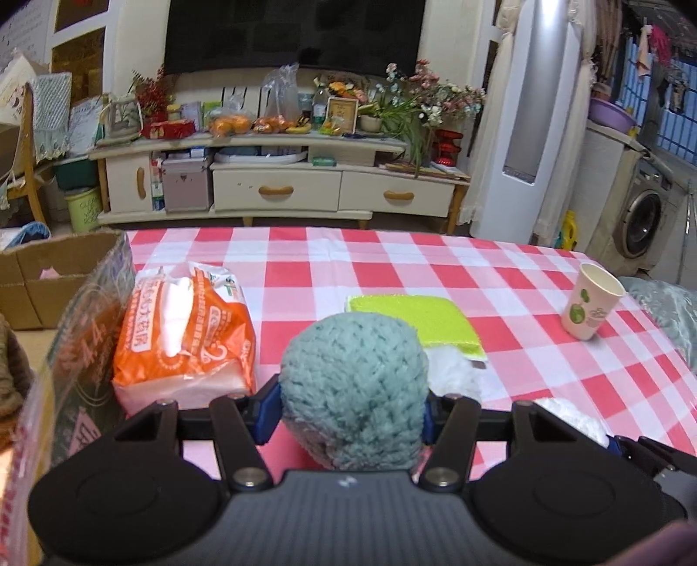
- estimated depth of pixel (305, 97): 121.6 cm
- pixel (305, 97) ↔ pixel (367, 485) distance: 150.9 cm
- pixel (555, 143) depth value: 104.5 cm
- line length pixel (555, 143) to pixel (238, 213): 138.5 cm
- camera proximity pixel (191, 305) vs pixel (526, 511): pixel (526, 511)
